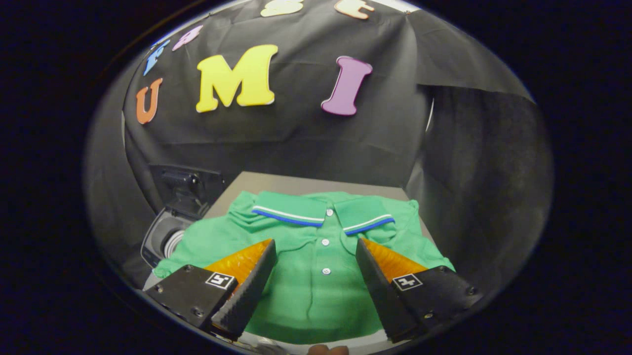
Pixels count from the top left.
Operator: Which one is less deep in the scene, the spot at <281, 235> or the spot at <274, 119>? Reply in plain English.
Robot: I'd say the spot at <281, 235>.
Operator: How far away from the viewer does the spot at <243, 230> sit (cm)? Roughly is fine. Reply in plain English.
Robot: 16 cm from the camera.
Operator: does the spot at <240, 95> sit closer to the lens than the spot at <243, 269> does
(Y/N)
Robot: N
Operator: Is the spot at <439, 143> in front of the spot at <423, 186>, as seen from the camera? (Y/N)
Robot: Y
